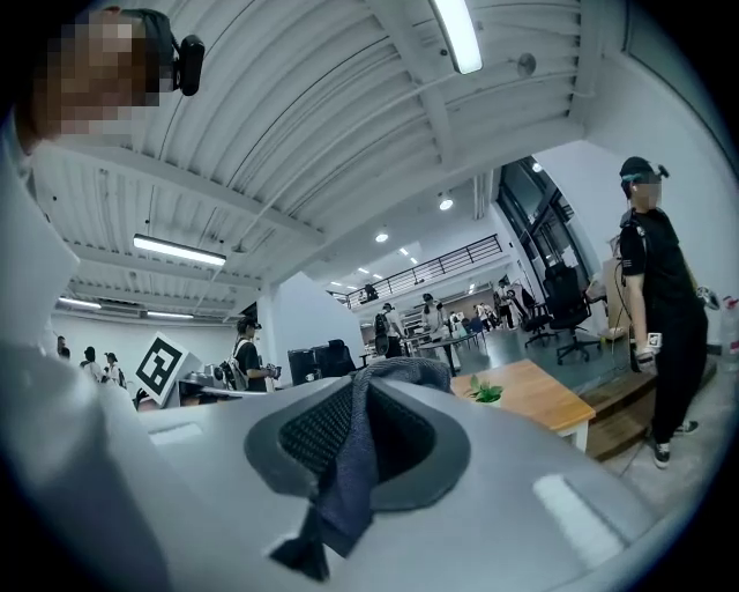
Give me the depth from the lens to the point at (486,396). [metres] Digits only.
0.64
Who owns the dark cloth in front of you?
I can't tell who owns the dark cloth from this photo.
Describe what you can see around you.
I see a dark cloth draped over an opening in a smooth grey surface right in front of me, with a wooden-topped table and a green plant just beyond it. Several people are standing around a large room, including one in black clothes on the right wearing a cap and head-mounted gear. There are also black office chairs, a black-and-white square marker on the left, and a white ribbed ceiling with bright lights.
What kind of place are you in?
I'm indoors in a large, open workspace with white walls, office chairs and tables.
